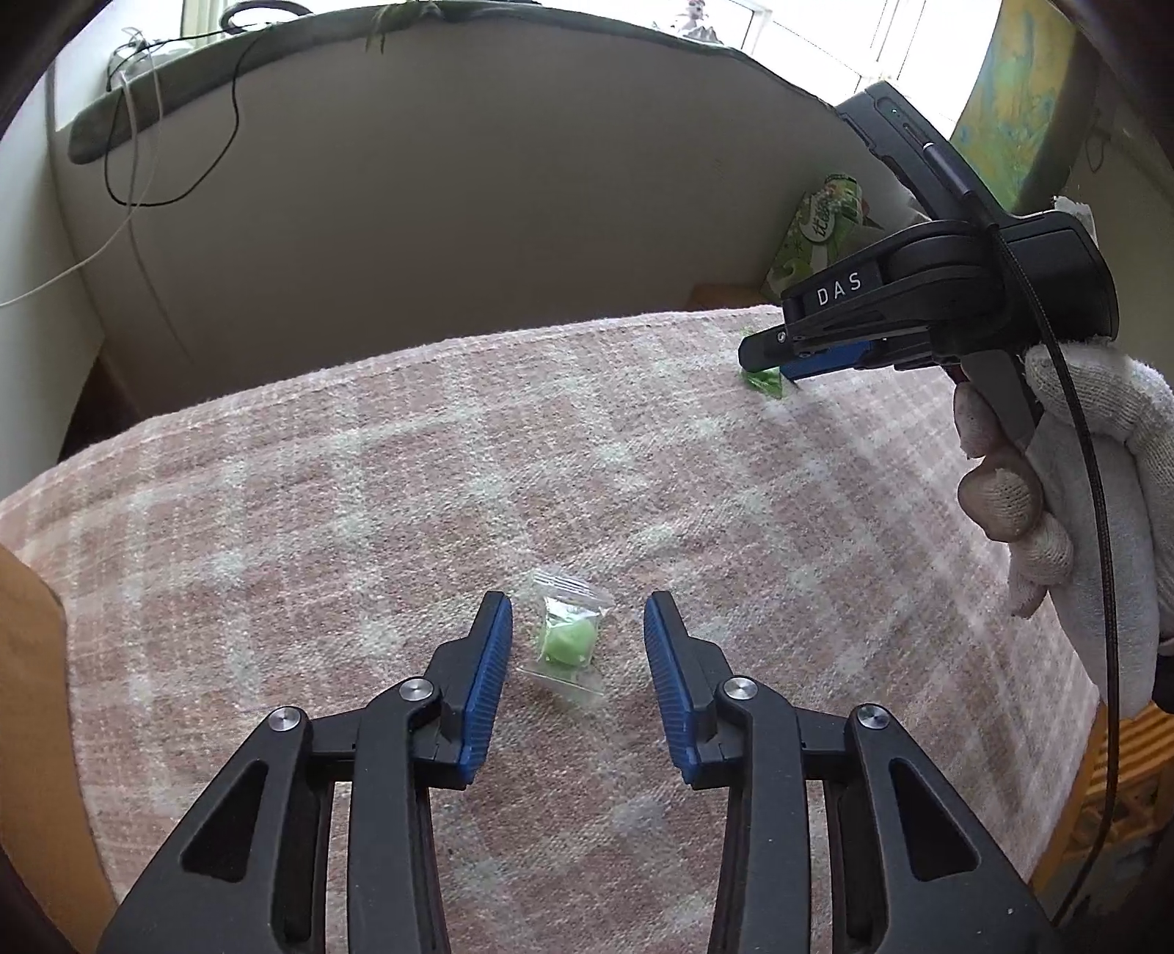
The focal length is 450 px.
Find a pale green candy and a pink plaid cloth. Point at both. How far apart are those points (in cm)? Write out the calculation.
Pale green candy: pixel (569, 643), depth ≈ 11.9 cm
Pink plaid cloth: pixel (291, 541), depth ≈ 12.9 cm
Gap in the image plane ≈ 9.7 cm
Depth gap = 12.9 - 11.9 = 1.0 cm
Straight-line distance = √(gap in the image plane² + depth gap²) = √(9.7² + 1.0²) = 9.8 cm
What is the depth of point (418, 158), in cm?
38.6
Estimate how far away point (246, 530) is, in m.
0.126
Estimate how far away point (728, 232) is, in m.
0.657
